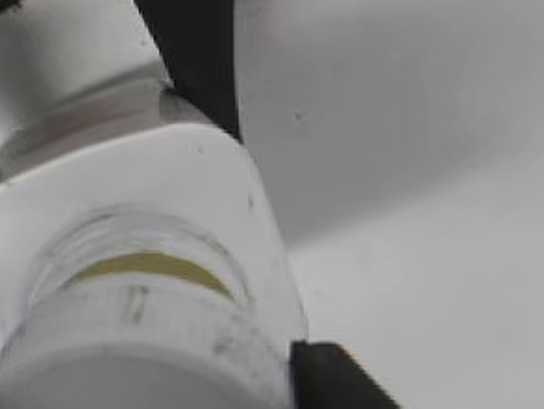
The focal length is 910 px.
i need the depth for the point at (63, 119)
about 7.5in

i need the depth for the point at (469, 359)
about 10.8in

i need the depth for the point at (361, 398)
about 4.0in

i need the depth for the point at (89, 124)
about 6.8in

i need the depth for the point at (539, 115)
about 10.3in

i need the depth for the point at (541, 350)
about 10.9in

